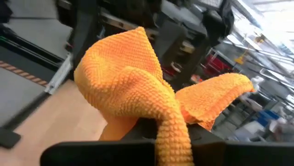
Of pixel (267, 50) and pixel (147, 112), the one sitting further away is pixel (267, 50).
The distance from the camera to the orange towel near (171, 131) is 0.06 meters.
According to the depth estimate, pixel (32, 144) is 0.26 meters from the camera.
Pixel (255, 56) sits 4.12 meters from the camera.
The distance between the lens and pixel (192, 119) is 0.08 meters.
